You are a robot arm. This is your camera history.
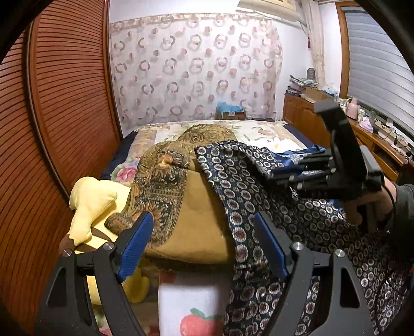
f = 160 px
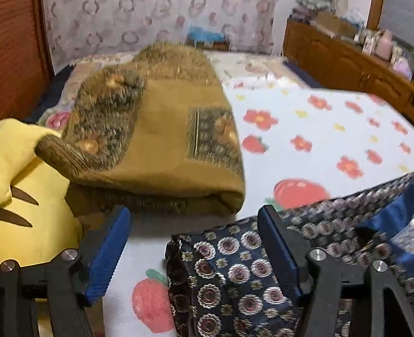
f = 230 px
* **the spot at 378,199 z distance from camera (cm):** 20.6
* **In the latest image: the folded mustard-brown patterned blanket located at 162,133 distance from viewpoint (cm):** 20.3
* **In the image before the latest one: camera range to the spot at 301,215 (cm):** 21.3
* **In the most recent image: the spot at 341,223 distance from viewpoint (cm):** 18.8
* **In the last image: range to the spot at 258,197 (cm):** 21.4
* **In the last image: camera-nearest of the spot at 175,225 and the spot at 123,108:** spot at 175,225
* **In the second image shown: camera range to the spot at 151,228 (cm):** 18.2
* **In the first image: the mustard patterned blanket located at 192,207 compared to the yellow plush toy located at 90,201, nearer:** mustard patterned blanket
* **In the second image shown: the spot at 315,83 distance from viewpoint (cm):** 112.4
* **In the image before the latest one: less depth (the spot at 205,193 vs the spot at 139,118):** spot at 205,193
